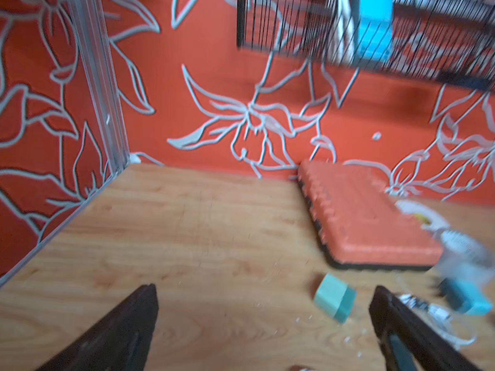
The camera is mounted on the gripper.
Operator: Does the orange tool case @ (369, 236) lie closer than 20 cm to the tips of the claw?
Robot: No
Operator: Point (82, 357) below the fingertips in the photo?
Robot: Yes
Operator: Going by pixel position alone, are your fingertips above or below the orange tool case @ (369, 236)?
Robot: Below
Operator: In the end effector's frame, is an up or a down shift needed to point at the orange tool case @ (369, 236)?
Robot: Down
